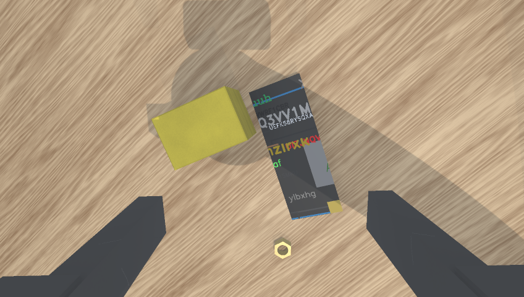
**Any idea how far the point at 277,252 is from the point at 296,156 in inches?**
about 3.9 in

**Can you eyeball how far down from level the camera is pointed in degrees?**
about 80 deg

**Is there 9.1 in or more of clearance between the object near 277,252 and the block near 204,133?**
no

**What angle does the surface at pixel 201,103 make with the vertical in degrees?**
about 90 deg

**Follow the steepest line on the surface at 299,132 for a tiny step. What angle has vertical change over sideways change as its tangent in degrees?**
about 15 deg

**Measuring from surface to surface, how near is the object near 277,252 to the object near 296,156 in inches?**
about 0.8 in

